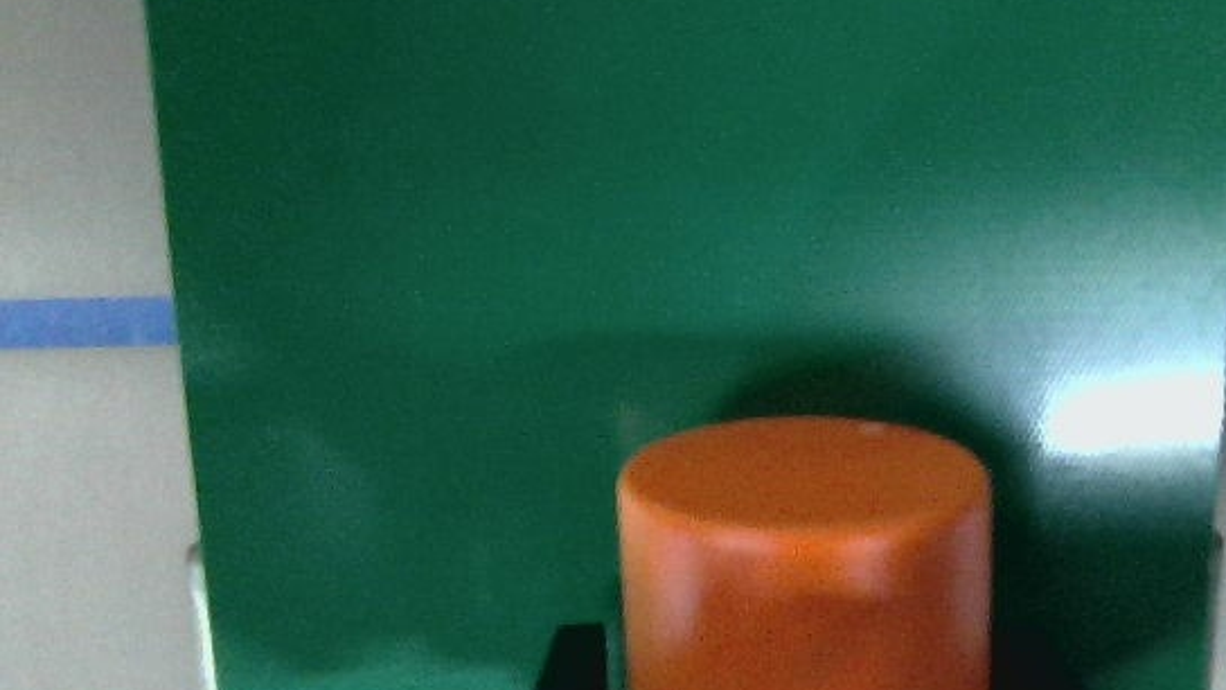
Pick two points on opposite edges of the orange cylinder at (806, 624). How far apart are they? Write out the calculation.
Real size ≈ 4.3 cm
Edges: (625, 624), (988, 624)
Apparent size = 988 - 625 = 363 px
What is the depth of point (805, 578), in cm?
11.1
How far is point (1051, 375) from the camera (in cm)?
15.2
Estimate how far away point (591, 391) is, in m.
0.148
